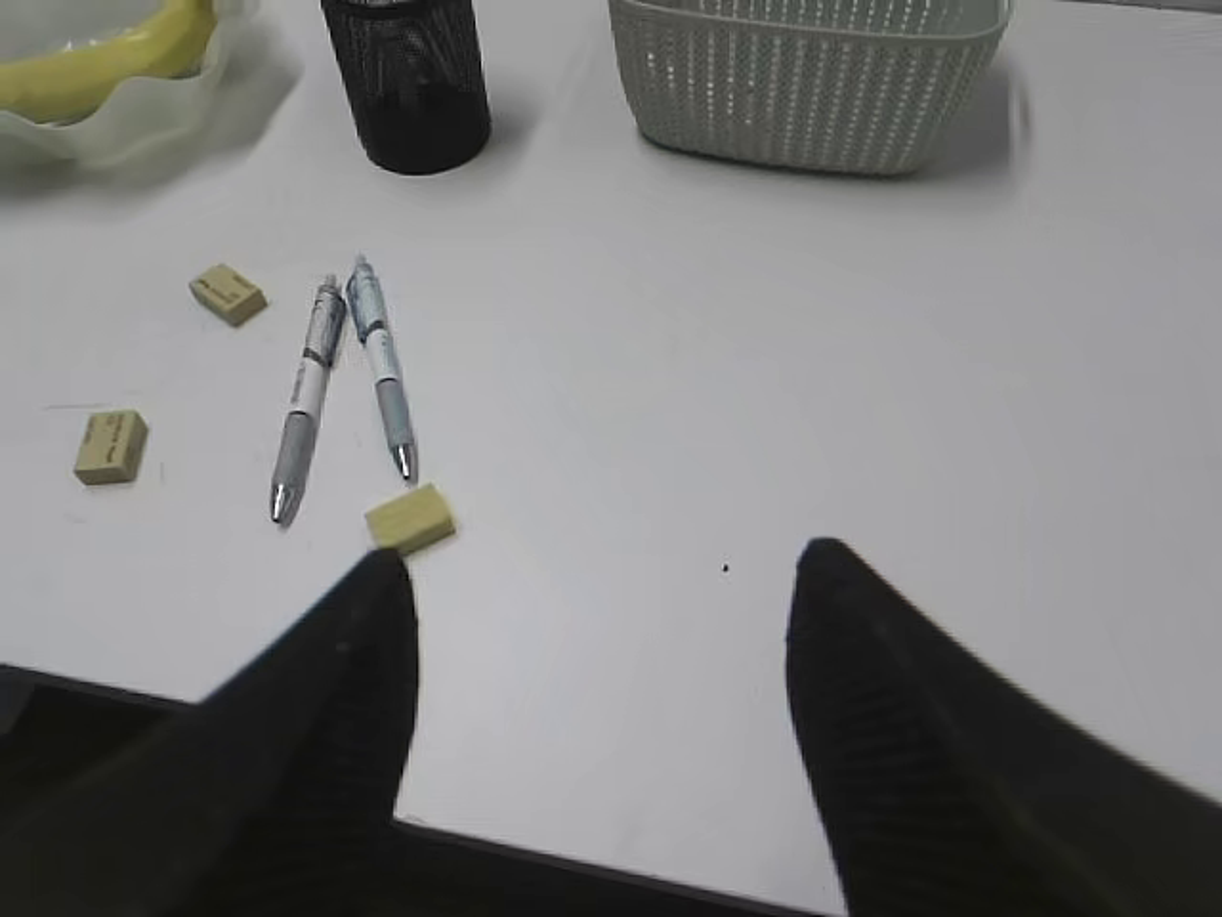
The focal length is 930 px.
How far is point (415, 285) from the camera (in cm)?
45.5
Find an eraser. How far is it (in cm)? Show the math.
Pixel: (111, 447)
Edges: (103, 484), (121, 412)
Size in pixels = √((121 - 103)² + (484 - 412)²) = 74 px
True size ≈ 3.1 cm
Depth = focal length · true size / size in pixels = 930 · 3.1 / 74 = 39.0 cm
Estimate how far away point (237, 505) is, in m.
0.382
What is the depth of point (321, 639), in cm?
9.2
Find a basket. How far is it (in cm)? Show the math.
Pixel: (795, 85)
Edges: (625, 86), (972, 86)
Size in pixels = 972 - 625 = 347 px
True size ≈ 16.9 cm
Depth = focal length · true size / size in pixels = 930 · 16.9 / 347 = 45.3 cm
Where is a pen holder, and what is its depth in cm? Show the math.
Pixel: (409, 52)
Edges: (347, 91), (481, 71)
Size in pixels = √((481 - 347)² + (91 - 71)²) = 135 px
True size ≈ 6.9 cm
Depth = focal length · true size / size in pixels = 930 · 6.9 / 135 = 47.5 cm
